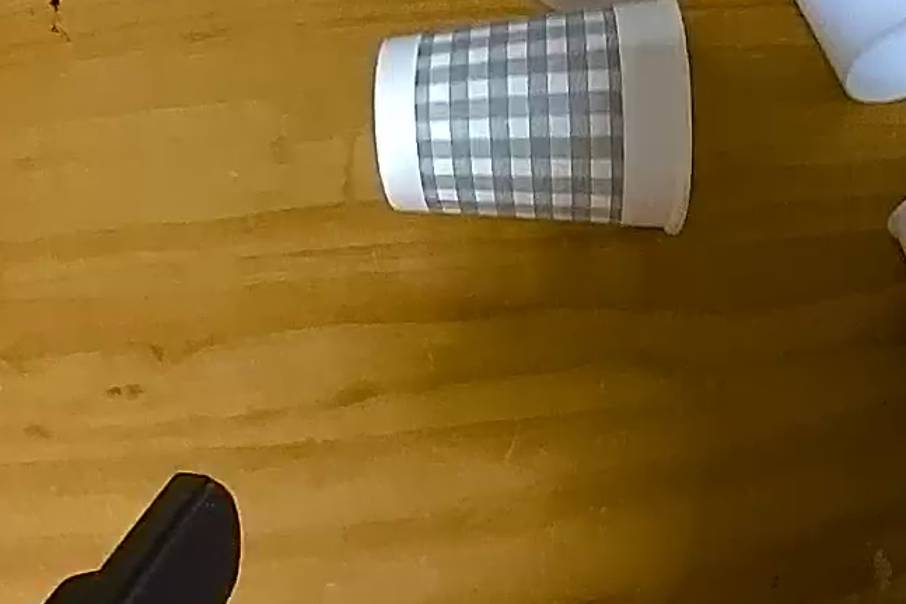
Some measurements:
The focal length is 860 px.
Q: If you reflected this image in a mirror held along its bottom edge, would the reflection show the frosted white cup near (x=895, y=13) to the left or right of the paper cup near (x=560, y=115)?
A: Right
Q: Between the frosted white cup near (x=895, y=13) and the paper cup near (x=560, y=115), which has the smaller pixel column number, counting from the image's left edge: the frosted white cup near (x=895, y=13) or the paper cup near (x=560, y=115)?
A: The paper cup
Q: Sorting by position in the frame with the lowest in the image listed first, which of the paper cup near (x=560, y=115) or the frosted white cup near (x=895, y=13) comes first?
A: The paper cup
Q: If the robot collected items in top-down order as shown in the photo, which of the frosted white cup near (x=895, y=13) or the paper cup near (x=560, y=115) would be collected later?
A: The paper cup
